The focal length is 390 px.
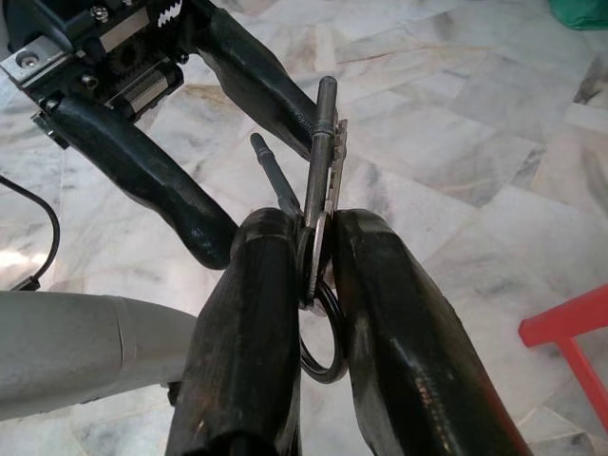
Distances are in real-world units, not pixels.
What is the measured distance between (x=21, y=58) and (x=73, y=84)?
15 millimetres

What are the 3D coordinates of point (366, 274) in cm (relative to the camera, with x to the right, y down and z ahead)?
(1.1, 0.9, 6.8)

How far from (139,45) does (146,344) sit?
0.979 ft

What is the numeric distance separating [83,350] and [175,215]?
0.834 feet

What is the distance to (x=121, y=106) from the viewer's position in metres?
0.137

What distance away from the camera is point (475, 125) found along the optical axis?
1.151 m

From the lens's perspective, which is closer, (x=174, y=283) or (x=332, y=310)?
(x=332, y=310)

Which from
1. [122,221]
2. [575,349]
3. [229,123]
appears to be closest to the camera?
[575,349]

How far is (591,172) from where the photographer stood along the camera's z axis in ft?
3.407

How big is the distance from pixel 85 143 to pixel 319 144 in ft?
0.266

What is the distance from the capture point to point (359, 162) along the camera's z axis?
1111 millimetres

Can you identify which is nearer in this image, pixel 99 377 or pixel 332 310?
pixel 332 310

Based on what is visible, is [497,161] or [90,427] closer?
[90,427]

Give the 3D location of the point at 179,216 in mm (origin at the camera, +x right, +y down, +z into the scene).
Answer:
(-39, -3, 120)

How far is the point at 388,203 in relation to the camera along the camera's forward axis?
103.5cm

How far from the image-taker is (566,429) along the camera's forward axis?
0.780 metres

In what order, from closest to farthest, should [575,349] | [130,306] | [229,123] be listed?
[130,306], [575,349], [229,123]

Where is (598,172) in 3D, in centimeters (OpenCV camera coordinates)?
(79.5, -14.1, 103.7)

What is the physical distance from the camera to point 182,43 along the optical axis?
16.0 cm

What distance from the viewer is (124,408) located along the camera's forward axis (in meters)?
0.902

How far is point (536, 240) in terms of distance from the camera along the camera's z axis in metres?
0.958

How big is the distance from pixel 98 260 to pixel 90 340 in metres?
0.789
